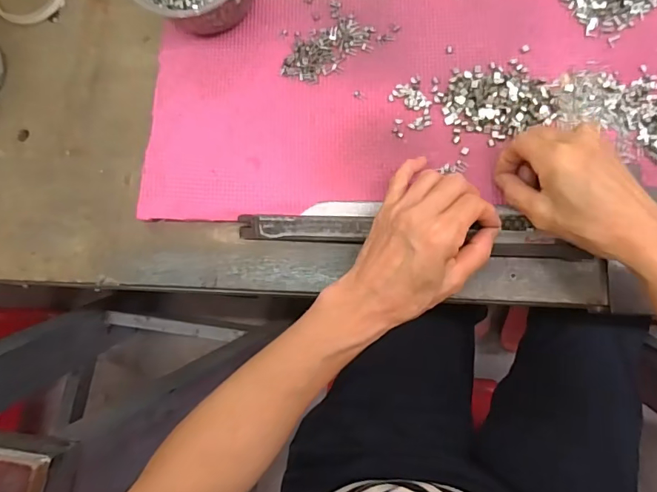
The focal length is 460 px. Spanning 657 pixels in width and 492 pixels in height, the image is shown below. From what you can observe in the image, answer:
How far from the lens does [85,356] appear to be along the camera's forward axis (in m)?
0.983

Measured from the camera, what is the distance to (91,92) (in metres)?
0.466

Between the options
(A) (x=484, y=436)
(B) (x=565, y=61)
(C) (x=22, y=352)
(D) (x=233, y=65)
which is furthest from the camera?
(C) (x=22, y=352)

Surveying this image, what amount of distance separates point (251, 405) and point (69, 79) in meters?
0.364

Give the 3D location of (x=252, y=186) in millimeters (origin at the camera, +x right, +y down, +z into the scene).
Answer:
(-66, -54, 412)

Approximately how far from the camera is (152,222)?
42.8 cm

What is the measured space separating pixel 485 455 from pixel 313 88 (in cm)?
44.7

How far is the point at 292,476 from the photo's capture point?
0.535 meters

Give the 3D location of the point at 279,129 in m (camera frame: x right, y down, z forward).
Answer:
(-0.043, -0.106, 0.415)

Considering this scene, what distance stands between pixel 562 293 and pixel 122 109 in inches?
17.21

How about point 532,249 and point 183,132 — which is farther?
point 183,132

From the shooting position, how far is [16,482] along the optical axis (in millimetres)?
456

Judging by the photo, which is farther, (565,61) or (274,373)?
(565,61)

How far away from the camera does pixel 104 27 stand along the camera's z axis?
0.470 meters

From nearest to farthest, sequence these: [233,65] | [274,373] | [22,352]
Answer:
[274,373], [233,65], [22,352]

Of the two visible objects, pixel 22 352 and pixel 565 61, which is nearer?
pixel 565 61

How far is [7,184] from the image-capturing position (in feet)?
1.506

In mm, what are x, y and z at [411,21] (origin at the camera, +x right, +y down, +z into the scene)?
(76, -206, 408)

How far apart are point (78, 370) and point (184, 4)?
0.827m

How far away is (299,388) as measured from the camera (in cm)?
33.0

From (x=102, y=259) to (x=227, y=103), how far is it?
180 mm

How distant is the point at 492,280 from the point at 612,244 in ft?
0.355

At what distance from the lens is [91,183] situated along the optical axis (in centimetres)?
44.7
